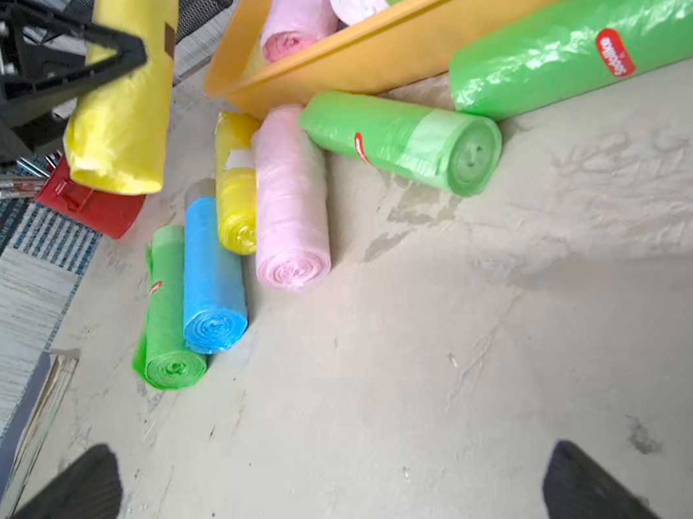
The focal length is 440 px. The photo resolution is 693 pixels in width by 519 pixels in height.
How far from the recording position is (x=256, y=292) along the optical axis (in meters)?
0.36

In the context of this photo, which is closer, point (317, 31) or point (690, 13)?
point (690, 13)

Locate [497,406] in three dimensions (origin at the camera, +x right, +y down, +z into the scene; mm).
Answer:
(66, 59, 202)

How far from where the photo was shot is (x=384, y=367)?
0.25m

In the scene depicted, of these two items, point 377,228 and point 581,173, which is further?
point 377,228

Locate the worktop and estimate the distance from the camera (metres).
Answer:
(456, 343), 0.227 metres

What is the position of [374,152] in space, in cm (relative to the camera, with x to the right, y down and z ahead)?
(1.7, -6.4, 27.4)

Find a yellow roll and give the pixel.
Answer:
(121, 106)

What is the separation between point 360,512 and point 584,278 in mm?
147

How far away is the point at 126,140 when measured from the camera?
248mm

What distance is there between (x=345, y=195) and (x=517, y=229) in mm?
140

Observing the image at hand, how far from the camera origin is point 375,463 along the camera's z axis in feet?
0.75

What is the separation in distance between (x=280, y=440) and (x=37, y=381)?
46.7 cm

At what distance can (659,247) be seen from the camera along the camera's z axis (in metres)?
0.18

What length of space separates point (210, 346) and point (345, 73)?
0.22 metres

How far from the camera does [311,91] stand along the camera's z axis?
1.145 feet

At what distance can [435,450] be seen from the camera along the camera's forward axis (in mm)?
212

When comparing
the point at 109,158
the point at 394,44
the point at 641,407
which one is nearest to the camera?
the point at 641,407

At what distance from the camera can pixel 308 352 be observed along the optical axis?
29.2cm
